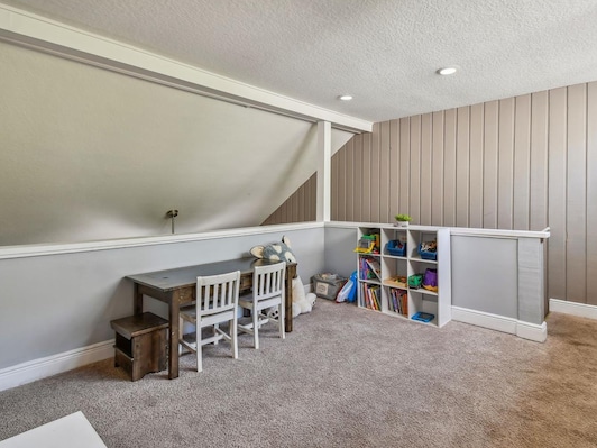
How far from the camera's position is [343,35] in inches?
96.7

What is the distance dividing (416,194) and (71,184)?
4152 millimetres

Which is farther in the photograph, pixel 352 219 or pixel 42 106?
pixel 352 219

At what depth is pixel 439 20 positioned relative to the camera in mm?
2213

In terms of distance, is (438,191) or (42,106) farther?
(438,191)

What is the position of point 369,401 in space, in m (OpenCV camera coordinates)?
(0.44, 1.09, 2.07)

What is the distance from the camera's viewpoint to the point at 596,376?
224cm

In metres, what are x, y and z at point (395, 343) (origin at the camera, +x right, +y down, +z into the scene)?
(0.85, 1.03, 2.89)

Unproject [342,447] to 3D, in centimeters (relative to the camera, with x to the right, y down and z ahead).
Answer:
(23, 112, 170)

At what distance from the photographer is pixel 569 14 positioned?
81.8 inches

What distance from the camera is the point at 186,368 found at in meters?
2.56

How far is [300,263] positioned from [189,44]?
258cm

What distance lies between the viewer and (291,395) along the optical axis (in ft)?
7.10

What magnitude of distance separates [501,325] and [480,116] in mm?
2434

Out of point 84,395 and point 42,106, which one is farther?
point 42,106

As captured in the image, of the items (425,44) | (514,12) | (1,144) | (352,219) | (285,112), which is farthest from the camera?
(352,219)

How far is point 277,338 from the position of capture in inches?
120

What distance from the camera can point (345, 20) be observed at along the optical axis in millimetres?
2263

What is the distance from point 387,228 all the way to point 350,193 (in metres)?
1.80

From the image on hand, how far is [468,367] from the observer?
7.96 ft

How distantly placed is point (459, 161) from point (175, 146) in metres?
3.46

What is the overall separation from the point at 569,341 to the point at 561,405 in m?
1.16

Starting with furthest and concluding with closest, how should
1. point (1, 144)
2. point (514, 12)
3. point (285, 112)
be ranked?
point (285, 112), point (1, 144), point (514, 12)
